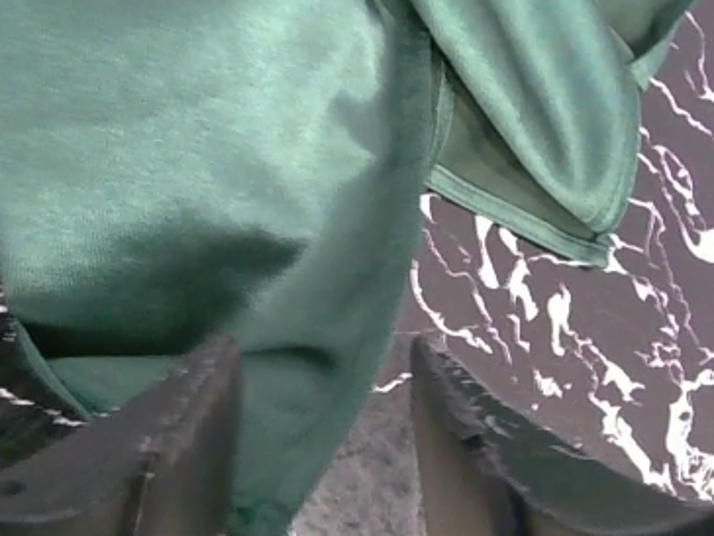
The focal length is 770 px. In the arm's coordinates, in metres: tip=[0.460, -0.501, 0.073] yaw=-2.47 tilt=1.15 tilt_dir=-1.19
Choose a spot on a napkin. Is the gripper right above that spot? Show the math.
Napkin: at (218, 110)
Spot straight below the gripper: (214, 364)
Gap right in the image: about -0.018 m
Gap up in the image: about 0.051 m
Image right, in the arm's axes = (cos(yaw), sin(yaw)) = (cos(-2.47), sin(-2.47)) = (-0.783, -0.622)
Image up, in the arm's axes = (-sin(yaw), cos(yaw)) = (0.622, -0.783)
Move = gap right * image right + gap up * image up = -0.018 * (-0.783, -0.622) + 0.051 * (0.622, -0.783) = (0.046, -0.029) m
Goal = tip + move = (0.460, -0.501) + (0.046, -0.029) = (0.506, -0.530) m
Distance to move = sqrt(0.046^2 + (-0.029)^2) = 0.054 m
Lined up (within 0.02 m)? 0.054 >= 0.02, so no
